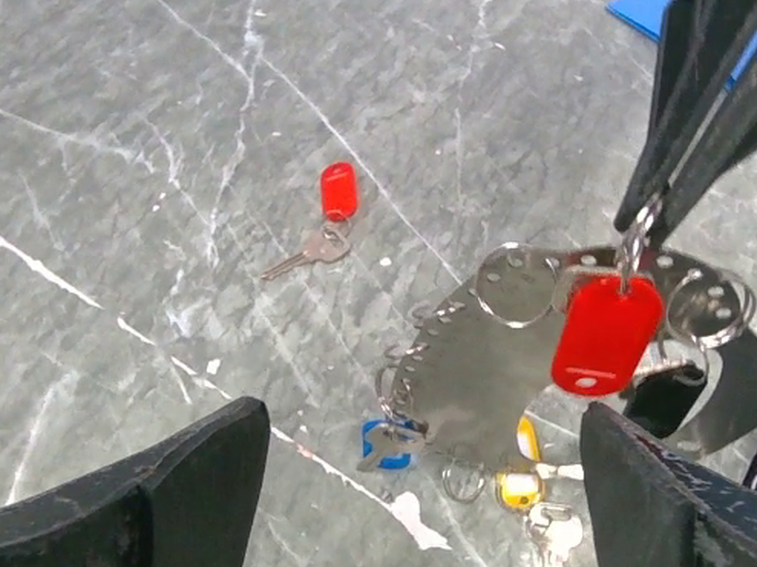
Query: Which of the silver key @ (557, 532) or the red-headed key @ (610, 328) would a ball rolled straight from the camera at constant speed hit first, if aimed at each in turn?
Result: the red-headed key
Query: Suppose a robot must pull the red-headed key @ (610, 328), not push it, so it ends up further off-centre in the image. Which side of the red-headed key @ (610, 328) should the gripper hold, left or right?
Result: right
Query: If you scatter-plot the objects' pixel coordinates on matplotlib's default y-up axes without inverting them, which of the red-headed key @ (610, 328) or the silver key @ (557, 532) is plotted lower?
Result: the red-headed key
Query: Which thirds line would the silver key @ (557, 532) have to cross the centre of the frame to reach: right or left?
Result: left
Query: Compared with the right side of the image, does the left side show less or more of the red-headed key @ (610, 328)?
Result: less
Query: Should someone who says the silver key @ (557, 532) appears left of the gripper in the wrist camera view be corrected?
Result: yes
